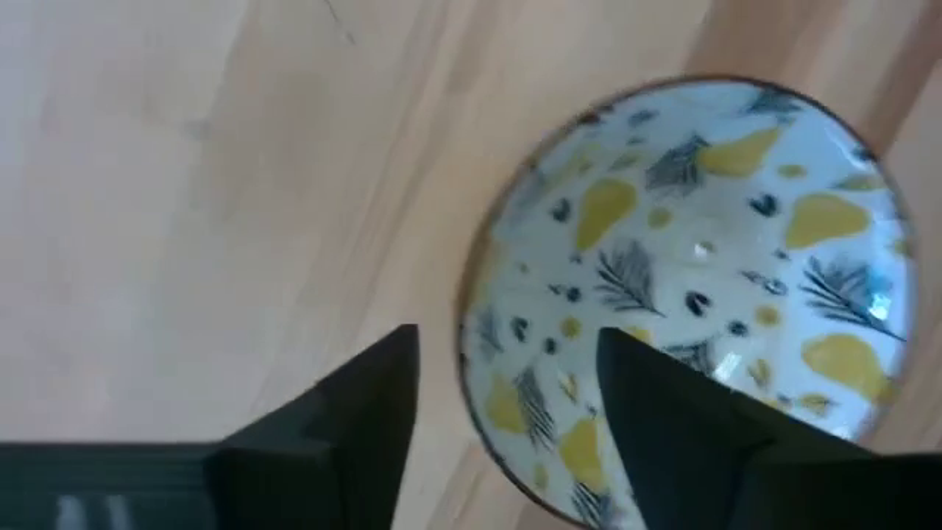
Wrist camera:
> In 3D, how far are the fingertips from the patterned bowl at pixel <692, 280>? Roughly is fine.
9 cm
